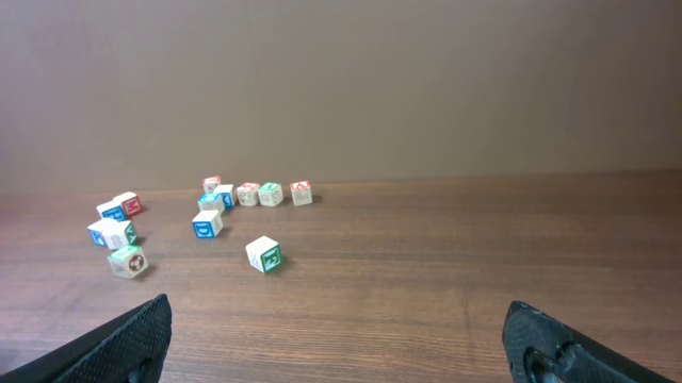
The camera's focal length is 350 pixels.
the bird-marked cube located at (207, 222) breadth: 4.0 centimeters
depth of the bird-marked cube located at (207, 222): 50.2 centimeters
